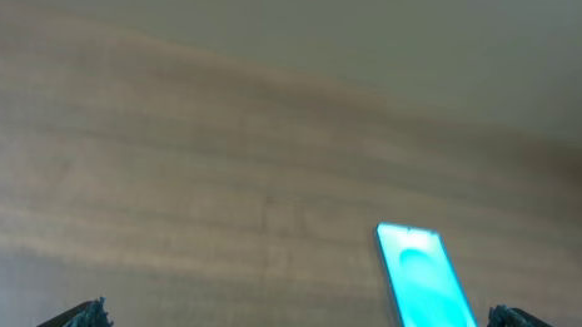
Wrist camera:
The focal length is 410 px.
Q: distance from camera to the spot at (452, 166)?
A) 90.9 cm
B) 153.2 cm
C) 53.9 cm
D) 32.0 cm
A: C
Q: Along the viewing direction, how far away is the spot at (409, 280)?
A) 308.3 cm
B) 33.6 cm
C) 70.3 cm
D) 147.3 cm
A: B
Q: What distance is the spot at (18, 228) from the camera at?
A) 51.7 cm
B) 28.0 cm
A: B
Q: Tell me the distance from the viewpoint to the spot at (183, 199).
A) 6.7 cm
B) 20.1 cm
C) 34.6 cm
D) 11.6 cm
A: C
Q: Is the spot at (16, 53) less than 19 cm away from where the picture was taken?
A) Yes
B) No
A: B
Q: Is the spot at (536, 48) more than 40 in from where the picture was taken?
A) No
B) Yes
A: A
